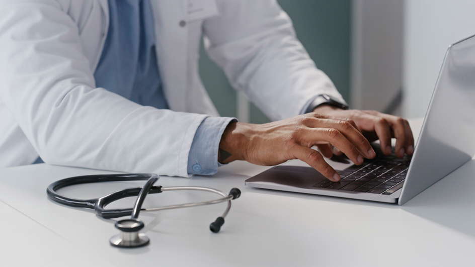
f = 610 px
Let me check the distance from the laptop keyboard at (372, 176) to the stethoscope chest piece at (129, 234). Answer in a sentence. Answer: Between the laptop keyboard at (372, 176) and the stethoscope chest piece at (129, 234), the distance is 35.5 cm.
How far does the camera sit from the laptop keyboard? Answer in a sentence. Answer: From where the picture was taken, the laptop keyboard is about 81.3 cm away.
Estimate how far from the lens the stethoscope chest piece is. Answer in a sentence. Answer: The camera is separated from the stethoscope chest piece by 60.6 cm.
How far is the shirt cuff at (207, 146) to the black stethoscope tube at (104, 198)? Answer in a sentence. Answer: The distance from the shirt cuff at (207, 146) to the black stethoscope tube at (104, 198) is 20.4 cm.
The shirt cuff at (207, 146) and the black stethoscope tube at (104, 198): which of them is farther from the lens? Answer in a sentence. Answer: Of the two, the shirt cuff at (207, 146) and the black stethoscope tube at (104, 198), the farther is the shirt cuff.
